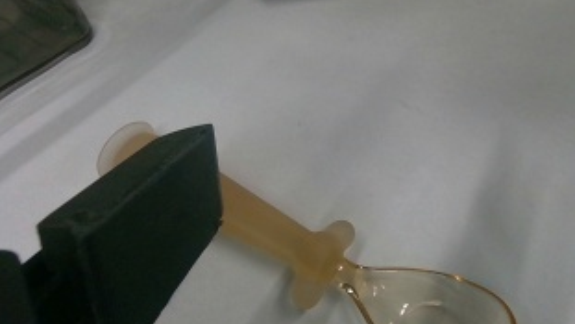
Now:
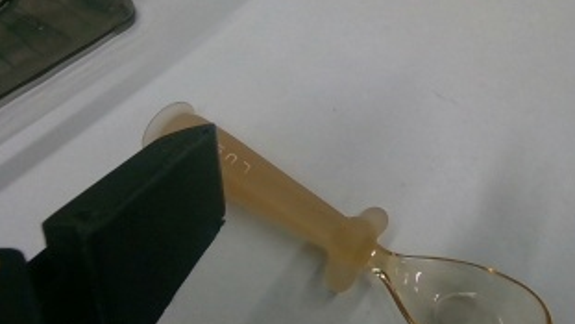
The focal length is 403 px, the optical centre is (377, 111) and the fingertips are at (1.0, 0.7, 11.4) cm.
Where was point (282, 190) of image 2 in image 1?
[245, 208]
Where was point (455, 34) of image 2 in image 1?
[420, 43]
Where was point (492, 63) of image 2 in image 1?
[457, 71]
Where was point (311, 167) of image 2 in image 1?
[275, 183]
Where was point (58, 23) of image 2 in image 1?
[6, 43]
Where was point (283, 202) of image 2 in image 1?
[246, 220]
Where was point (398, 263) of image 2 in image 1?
[366, 276]
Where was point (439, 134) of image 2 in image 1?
[405, 143]
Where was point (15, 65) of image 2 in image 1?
out of view
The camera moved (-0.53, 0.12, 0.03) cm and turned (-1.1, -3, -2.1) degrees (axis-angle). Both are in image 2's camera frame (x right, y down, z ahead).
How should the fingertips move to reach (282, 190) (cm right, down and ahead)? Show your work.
Match in image 1: (245, 208)
Lens distortion: small
Without the rotation = (245, 208) rotated by (1.1, 3, 2.1) degrees = (265, 194)
Shift in x = 265 - 282 = -17 px
Pixels from centre = 265 - 377 = -112 px
Depth = (focal length · move right - pixels from centre · move ahead) / shift = (403 · (-0.53) - (-112) · 0.03) / (-17) = (-213.59 - (-3.36)) / (-17) = -210.23 / (-17) = 12.4 cm
Right of the camera = (x - centre x) · depth / focal length = (282 - 377) · 12.4 / 403 = -2.9 cm
Down from the camera = (y - centre y) · depth / focal length = (190 - 111) · 12.4 / 403 = 2.4 cm
From the fingertips = (right, down, depth) - fingertips = (-2.9, 2.4, 12.4) - (1.0, 0.7, 11.4) = (-3.9, 1.7, 1.0) cm
Between the fingers? no
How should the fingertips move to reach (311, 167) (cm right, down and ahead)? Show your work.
Match in image 1: (275, 183)
Lens distortion: small
Without the rotation = (275, 183) rotated by (1.1, 3, 2.1) degrees = (295, 171)
Shift in x = 295 - 311 = -16 px
Pixels from centre = 295 - 377 = -82 px
Depth = (focal length · move right - pixels from centre · move ahead) / shift = (403 · (-0.53) - (-82) · 0.03) / (-16) = (-213.59 - (-2.46)) / (-16) = -211.13 / (-16) = 13.2 cm
Right of the camera = (x - centre x) · depth / focal length = (311 - 377) · 13.2 / 403 = -2.2 cm
Down from the camera = (y - centre y) · depth / focal length = (167 - 111) · 13.2 / 403 = 1.8 cm
From the fingertips = (right, down, depth) - fingertips = (-2.2, 1.8, 13.2) - (1.0, 0.7, 11.4) = (-3.2, 1.1, 1.8) cm
Between the fingers? maybe
